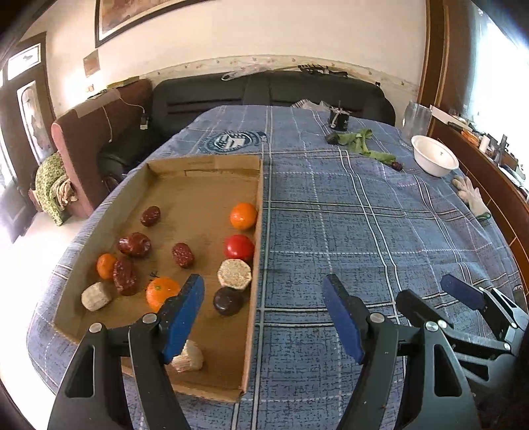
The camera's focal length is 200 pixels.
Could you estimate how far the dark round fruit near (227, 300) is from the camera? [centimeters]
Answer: 16.1cm
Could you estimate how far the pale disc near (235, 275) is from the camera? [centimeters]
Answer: 17.7cm
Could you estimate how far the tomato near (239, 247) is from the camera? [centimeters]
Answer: 19.4cm
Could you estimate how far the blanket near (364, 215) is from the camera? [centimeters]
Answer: 26.7cm
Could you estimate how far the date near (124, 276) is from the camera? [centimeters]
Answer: 16.2cm
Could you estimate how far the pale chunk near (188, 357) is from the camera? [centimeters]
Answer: 11.7cm
